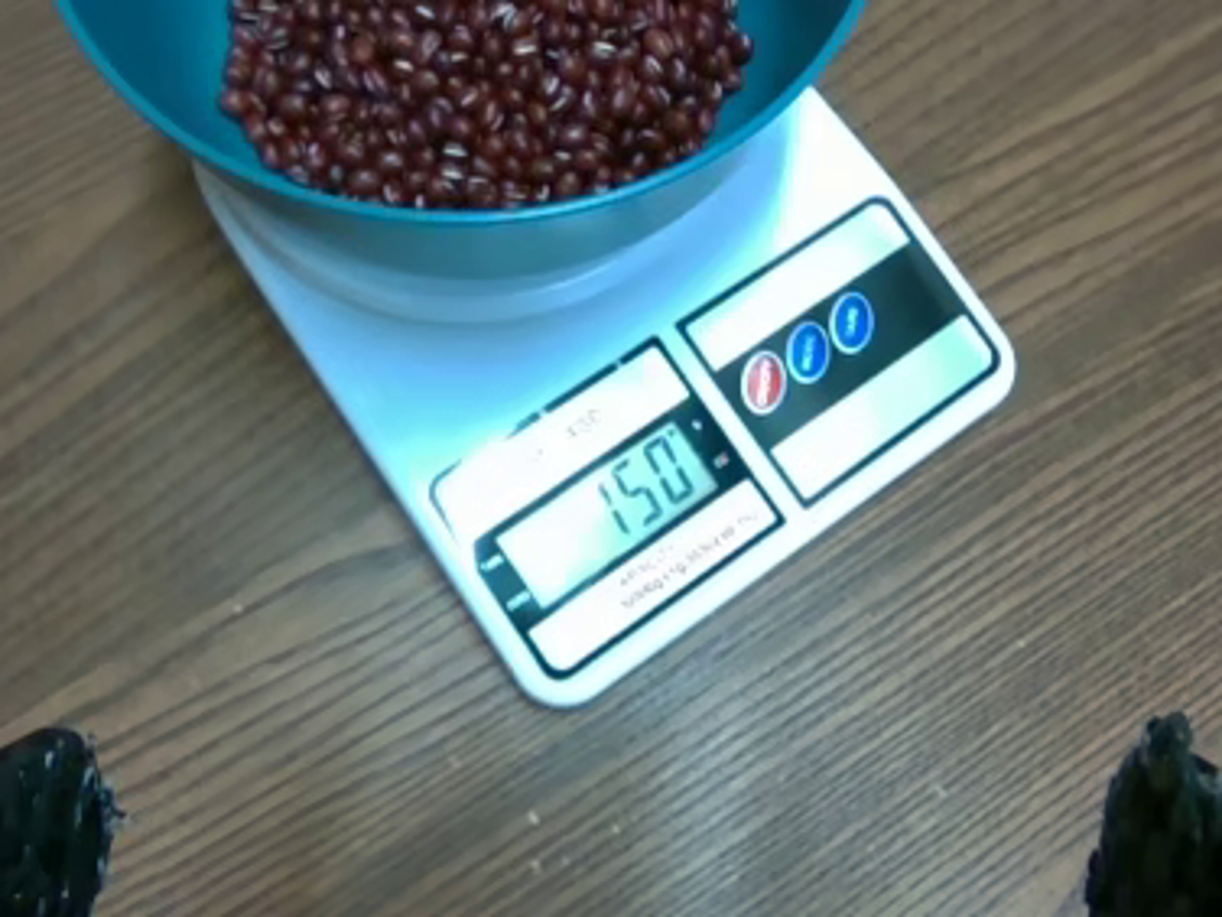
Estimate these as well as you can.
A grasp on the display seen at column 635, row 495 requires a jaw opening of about 21 mm.
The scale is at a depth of 257 mm.
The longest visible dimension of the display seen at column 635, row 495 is 51 mm.
